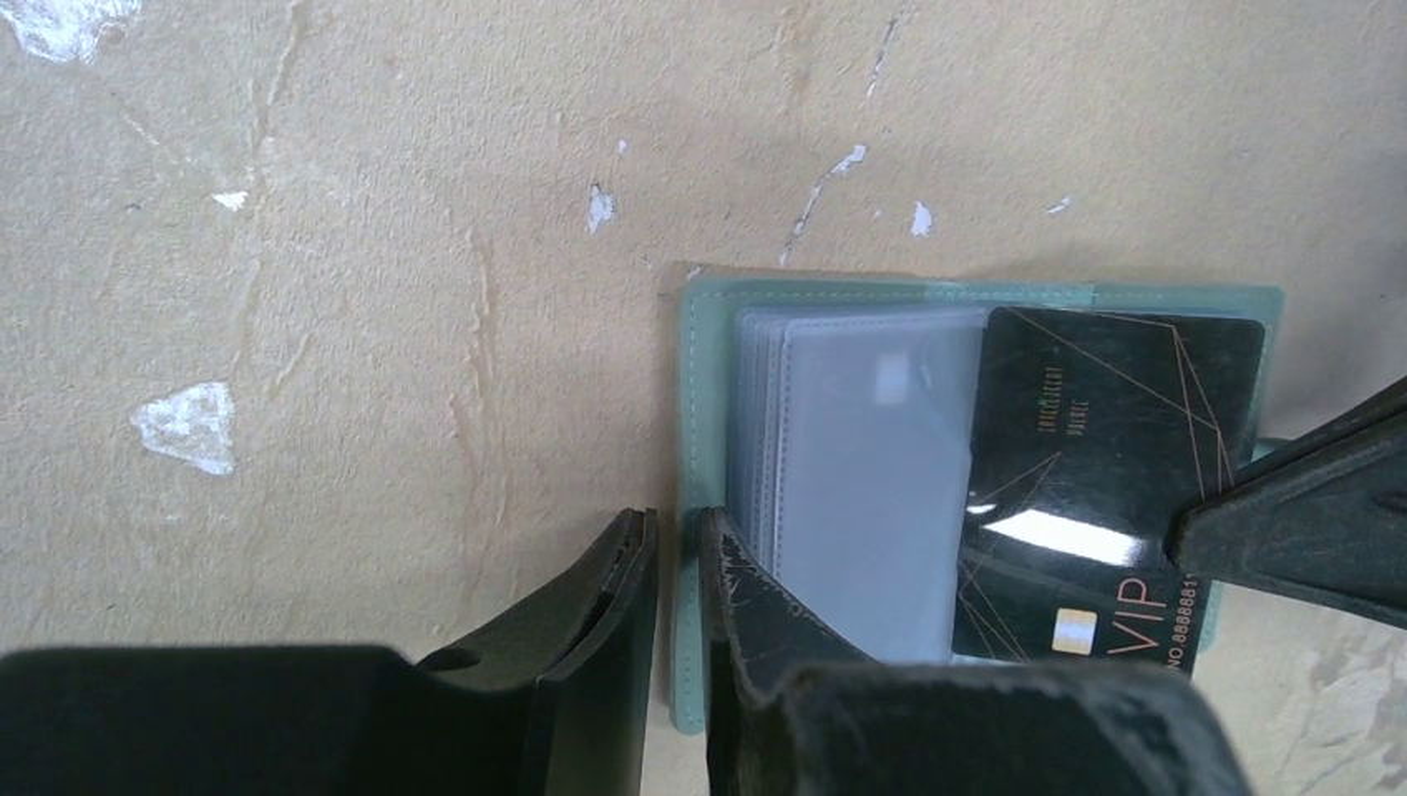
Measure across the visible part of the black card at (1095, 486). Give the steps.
True size ≈ 4.8 cm
Opposite edges: (971, 474), (1200, 497)
Size in the image = √((1200 - 971)² + (497 - 474)²) = 230 px
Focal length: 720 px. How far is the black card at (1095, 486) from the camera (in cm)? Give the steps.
Distance = focal length × true size / size in the image = 720 × 4.8 / 230 = 15.0 cm
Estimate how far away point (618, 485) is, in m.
0.153
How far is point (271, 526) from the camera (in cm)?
13.6
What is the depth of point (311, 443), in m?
0.135
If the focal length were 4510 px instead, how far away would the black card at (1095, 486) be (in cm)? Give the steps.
Distance = focal length × true size / size in the image = 4510 × 4.8 / 230 = 94.1 cm
